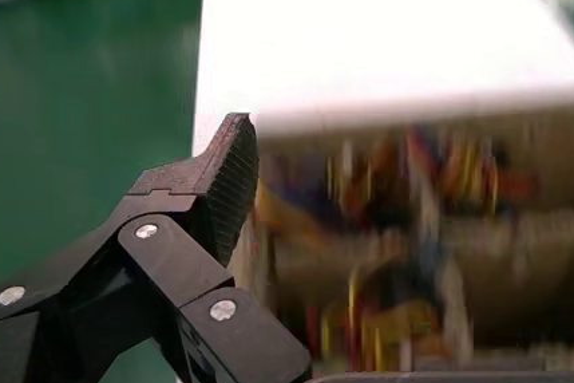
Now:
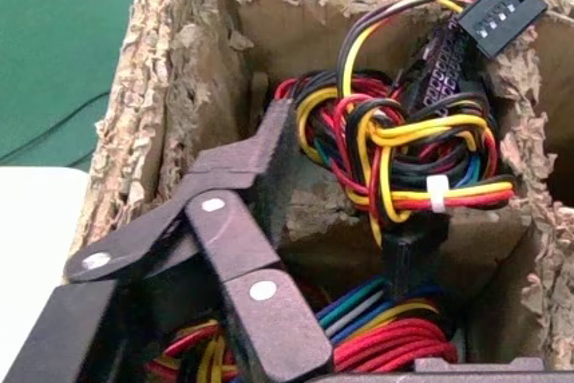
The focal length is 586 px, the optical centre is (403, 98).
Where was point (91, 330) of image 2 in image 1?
on the gripper
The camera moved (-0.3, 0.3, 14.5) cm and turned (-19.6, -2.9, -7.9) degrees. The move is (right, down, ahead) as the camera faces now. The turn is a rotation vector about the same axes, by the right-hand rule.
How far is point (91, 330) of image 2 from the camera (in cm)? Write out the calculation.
Same point in image 1: it moves with the camera, so can't triangulate
Depth by eye ≈ 7.8 cm
